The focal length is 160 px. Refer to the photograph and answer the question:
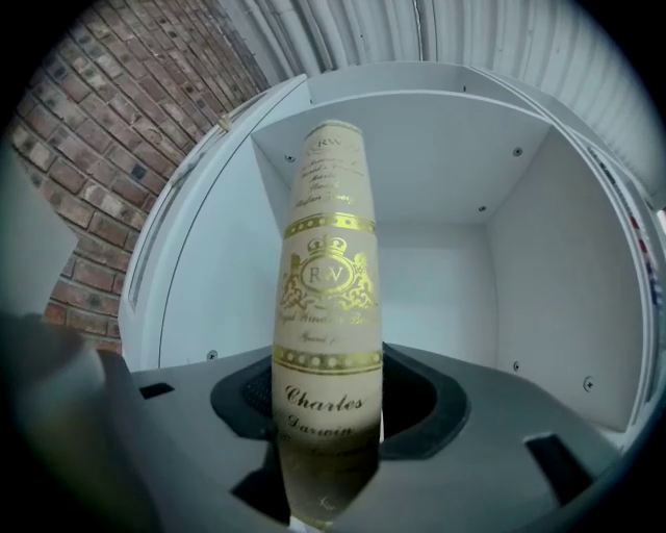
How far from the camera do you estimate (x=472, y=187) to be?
0.176m

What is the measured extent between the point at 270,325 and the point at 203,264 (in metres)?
0.144

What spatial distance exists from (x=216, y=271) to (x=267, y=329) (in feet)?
0.421

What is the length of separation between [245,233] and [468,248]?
0.387 metres

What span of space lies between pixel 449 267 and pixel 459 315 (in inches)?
3.65

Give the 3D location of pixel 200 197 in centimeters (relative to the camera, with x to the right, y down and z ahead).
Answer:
(-13.1, -6.7, 12.0)

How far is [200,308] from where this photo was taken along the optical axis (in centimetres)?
12.7

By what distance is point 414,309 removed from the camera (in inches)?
10.27

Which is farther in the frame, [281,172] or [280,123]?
[281,172]

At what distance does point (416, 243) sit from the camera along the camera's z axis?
293 millimetres

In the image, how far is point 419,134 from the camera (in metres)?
0.134

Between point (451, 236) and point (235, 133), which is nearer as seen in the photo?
point (235, 133)

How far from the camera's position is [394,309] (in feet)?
0.892

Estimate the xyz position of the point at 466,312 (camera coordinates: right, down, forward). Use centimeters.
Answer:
(24.0, 8.6, 22.7)

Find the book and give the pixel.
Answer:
[326,313]

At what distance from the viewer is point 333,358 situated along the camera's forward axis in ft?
0.215

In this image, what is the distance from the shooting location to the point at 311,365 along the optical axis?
2.58 inches

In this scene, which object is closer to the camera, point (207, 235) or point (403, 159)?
point (207, 235)
